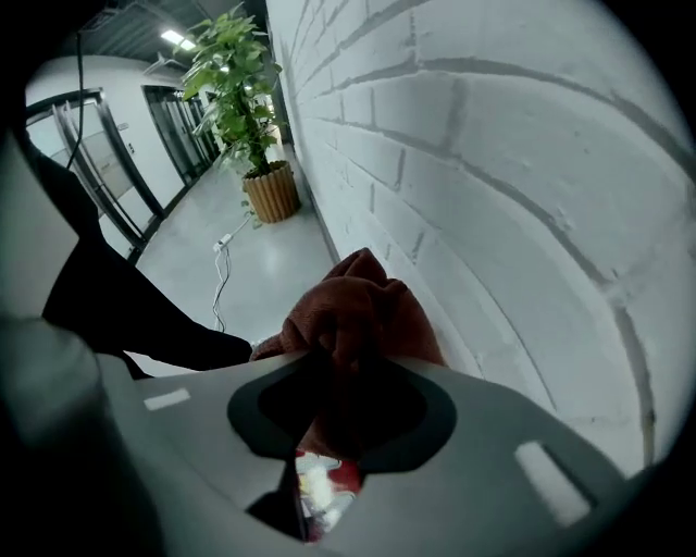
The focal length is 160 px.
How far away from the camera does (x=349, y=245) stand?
491 millimetres

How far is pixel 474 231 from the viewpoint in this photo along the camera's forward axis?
0.305 feet

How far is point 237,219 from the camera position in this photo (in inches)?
50.32

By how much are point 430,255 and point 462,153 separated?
93 millimetres

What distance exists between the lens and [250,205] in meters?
1.148

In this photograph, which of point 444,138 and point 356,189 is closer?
point 444,138

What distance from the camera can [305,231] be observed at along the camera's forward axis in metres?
1.076

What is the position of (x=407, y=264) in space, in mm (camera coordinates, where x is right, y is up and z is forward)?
(74, 14, 201)

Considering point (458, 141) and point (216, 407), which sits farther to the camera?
point (458, 141)

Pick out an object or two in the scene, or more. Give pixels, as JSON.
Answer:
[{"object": "bunched reddish-brown cloth", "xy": [355, 306]}]

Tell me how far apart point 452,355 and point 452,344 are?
0.015 metres

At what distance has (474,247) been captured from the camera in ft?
0.319

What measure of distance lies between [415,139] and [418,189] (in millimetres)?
44

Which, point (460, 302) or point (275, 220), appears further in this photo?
point (275, 220)

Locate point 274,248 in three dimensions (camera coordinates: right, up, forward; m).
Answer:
(-0.485, 0.179, 1.017)

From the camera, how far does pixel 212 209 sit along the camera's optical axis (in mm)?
1495

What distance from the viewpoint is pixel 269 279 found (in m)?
0.888

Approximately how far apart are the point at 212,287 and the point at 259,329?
0.510 meters
